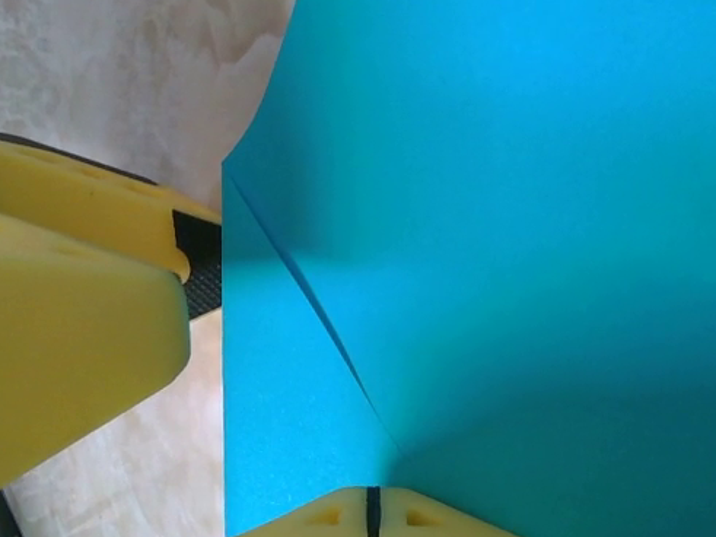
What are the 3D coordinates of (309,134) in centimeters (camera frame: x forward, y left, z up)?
(10.0, 0.8, 2.3)

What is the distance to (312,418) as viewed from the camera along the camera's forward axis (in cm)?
10.2

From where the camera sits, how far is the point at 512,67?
2.80 inches

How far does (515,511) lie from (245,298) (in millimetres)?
67

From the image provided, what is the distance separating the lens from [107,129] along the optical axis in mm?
192

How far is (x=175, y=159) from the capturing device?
153 mm

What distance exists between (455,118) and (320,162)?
29 mm

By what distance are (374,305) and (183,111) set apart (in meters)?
0.09

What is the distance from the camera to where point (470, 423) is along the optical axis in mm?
76

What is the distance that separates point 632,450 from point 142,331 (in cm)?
6.2

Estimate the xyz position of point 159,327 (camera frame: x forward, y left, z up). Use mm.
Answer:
(78, 27, -8)

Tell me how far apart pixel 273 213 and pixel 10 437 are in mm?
58

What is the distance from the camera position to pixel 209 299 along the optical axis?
124mm

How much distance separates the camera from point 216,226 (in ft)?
0.40

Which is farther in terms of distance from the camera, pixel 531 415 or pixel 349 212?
pixel 349 212

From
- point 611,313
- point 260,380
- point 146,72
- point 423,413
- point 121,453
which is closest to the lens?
point 611,313

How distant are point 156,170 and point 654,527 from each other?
14.7cm

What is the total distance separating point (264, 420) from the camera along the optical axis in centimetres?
11.2

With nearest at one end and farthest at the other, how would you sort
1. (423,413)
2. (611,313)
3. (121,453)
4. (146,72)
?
(611,313)
(423,413)
(146,72)
(121,453)

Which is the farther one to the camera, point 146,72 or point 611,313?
point 146,72

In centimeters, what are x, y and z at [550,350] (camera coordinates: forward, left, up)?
(6.7, -2.3, -1.0)

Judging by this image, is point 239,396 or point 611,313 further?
point 239,396

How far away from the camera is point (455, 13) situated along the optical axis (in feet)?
0.25
